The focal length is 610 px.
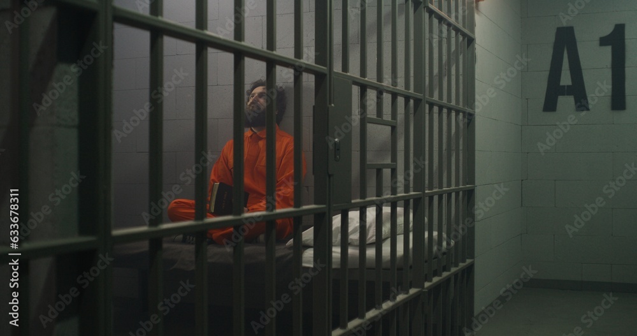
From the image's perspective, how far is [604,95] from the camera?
4543mm

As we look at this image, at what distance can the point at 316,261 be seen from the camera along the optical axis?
1757mm

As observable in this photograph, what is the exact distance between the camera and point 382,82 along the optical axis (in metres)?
2.15

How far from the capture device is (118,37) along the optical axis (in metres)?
4.39

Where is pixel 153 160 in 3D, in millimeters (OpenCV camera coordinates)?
(-320, -14, 1173)

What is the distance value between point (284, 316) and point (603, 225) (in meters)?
2.58

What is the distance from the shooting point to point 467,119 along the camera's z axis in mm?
3414

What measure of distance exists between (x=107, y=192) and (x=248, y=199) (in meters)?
2.74

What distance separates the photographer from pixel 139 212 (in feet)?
14.2

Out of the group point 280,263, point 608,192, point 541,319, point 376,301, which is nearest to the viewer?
point 376,301

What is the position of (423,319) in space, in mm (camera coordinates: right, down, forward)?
(448, 645, 2578)

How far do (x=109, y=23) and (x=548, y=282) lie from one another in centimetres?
439

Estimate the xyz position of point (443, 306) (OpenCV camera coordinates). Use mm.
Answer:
(668, 738, 3234)

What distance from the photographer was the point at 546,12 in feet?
15.4

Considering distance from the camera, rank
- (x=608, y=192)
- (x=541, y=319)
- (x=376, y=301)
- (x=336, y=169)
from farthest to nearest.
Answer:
(x=608, y=192) > (x=541, y=319) > (x=376, y=301) > (x=336, y=169)

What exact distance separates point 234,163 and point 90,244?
475 millimetres

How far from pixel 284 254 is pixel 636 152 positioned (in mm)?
2976

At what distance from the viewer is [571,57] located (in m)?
4.62

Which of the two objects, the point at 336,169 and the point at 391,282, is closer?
the point at 336,169

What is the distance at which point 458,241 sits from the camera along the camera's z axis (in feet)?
10.4

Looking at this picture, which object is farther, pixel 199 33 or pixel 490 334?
pixel 490 334

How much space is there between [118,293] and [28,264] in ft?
11.7

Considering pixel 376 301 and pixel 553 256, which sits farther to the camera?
pixel 553 256
